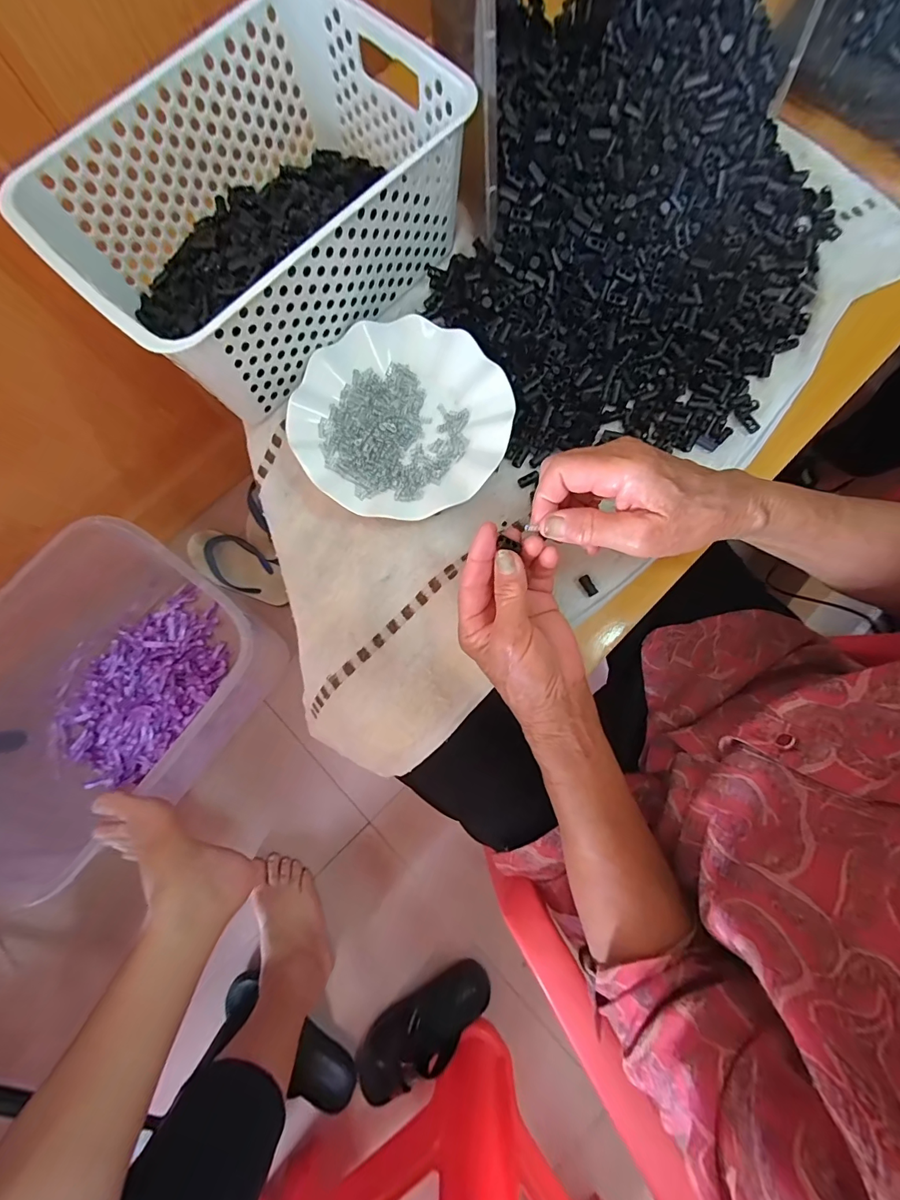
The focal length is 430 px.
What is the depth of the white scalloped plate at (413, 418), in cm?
38.1
